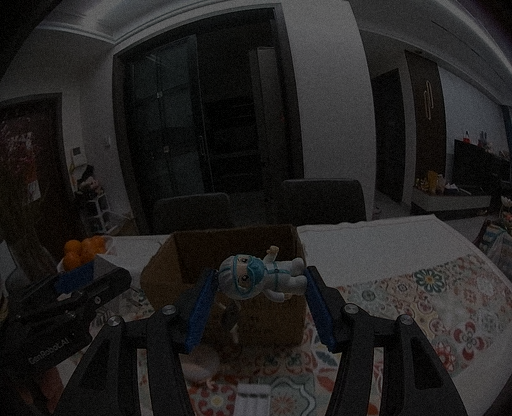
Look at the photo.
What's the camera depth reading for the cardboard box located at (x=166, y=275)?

~311 mm.

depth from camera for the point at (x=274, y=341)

~268 mm.

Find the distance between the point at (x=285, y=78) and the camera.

~1116 mm.

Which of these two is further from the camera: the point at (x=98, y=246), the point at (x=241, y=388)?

The point at (x=98, y=246).

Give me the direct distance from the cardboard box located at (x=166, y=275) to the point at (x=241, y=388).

~223 mm.

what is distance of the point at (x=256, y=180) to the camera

~3371 mm.

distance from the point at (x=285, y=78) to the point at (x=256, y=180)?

~2286 mm.

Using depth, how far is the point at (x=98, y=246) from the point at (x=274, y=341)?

~651 mm.

